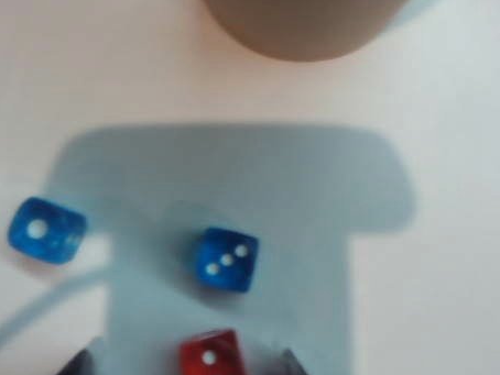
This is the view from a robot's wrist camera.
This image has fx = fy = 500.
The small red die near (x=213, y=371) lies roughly 1.0cm from the fingertips.
